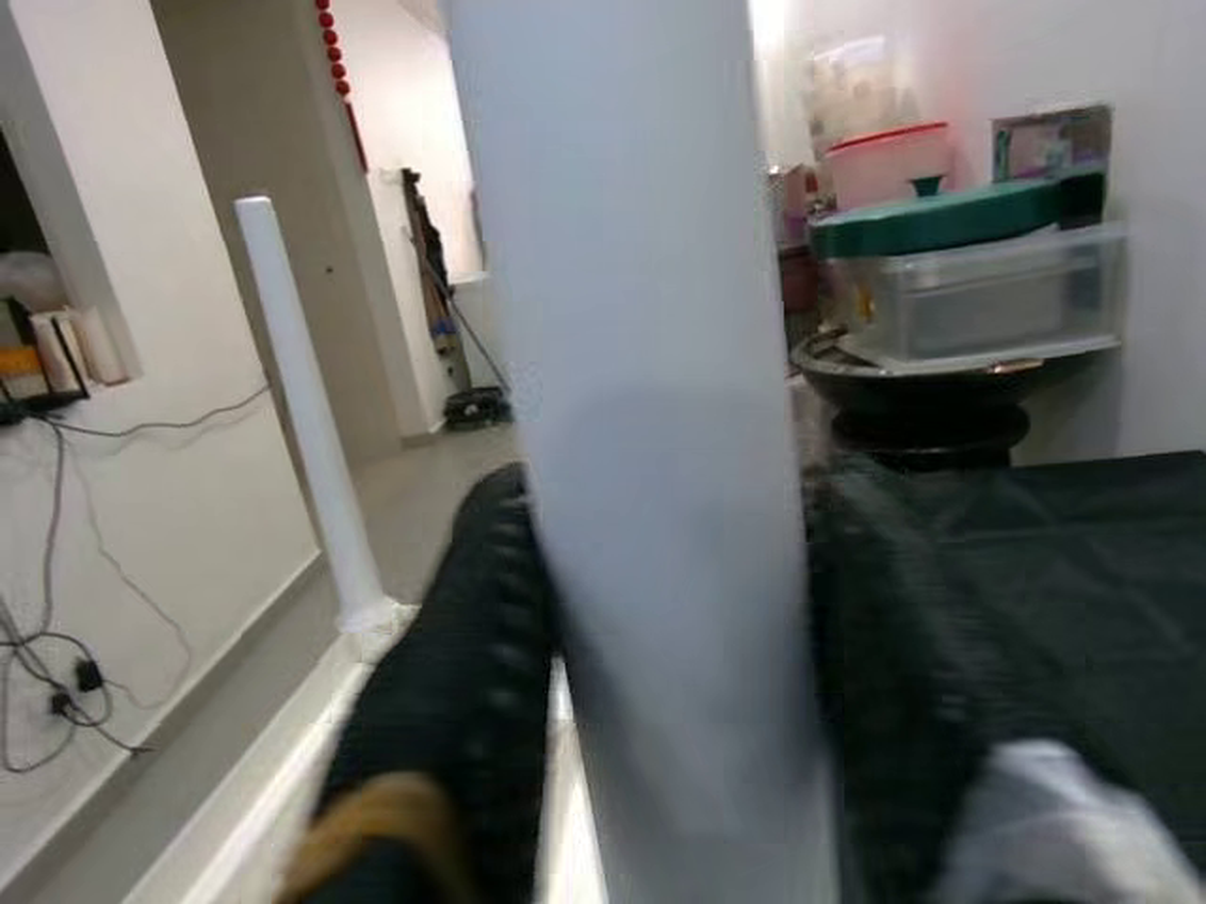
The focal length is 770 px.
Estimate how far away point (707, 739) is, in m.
0.079
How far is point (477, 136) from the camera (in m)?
0.073
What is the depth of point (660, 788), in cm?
8.2
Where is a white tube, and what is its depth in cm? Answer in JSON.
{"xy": [613, 123], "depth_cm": 6.6}
